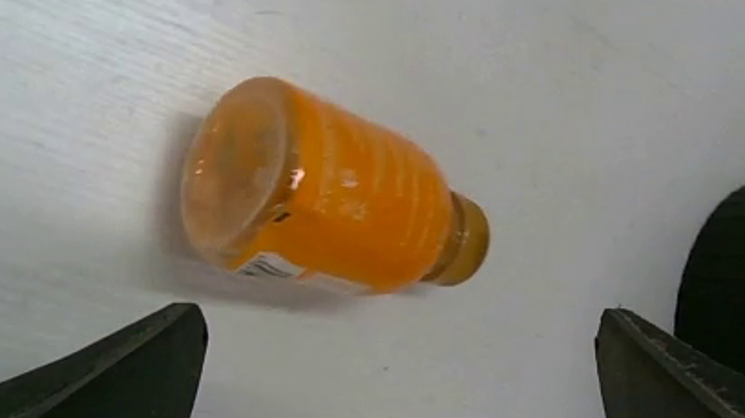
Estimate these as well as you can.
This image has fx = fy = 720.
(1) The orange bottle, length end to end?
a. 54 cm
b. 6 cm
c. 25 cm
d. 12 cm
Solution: d
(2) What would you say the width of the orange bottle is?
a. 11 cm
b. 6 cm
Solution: b
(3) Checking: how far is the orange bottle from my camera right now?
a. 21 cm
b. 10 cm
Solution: a
